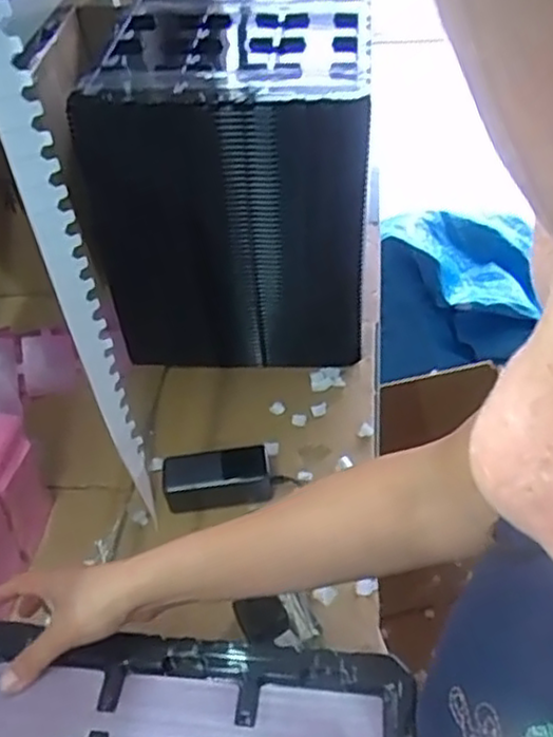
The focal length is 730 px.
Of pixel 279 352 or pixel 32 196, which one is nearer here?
pixel 32 196

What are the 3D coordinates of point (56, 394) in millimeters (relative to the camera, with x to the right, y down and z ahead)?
(-303, 35, 995)

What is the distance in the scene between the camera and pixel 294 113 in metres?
0.76

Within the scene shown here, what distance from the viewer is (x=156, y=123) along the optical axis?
0.76m

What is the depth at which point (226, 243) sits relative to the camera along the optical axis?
2.982 feet

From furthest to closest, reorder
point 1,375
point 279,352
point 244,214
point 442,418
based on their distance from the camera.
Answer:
1. point 442,418
2. point 279,352
3. point 244,214
4. point 1,375

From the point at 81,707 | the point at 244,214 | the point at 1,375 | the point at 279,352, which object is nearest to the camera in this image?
the point at 81,707

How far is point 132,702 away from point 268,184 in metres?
0.56

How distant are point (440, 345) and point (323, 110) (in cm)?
92.3

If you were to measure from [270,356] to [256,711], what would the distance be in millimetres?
547

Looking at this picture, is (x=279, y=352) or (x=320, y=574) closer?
(x=320, y=574)

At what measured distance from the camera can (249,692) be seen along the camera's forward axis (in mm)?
531

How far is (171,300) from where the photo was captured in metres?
0.93

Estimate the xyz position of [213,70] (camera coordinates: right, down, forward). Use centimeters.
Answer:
(-7.2, -34.3, 83.5)

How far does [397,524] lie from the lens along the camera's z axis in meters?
0.50

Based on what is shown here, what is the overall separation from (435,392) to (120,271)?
663 millimetres

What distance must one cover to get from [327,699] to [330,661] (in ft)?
0.08

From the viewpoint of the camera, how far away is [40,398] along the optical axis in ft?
3.21

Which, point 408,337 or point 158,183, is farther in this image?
point 408,337

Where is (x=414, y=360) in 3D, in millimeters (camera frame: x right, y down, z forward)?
(298, -17, 1586)

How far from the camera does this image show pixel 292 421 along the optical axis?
958mm

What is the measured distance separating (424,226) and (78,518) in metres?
1.21

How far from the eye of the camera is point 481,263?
1784mm
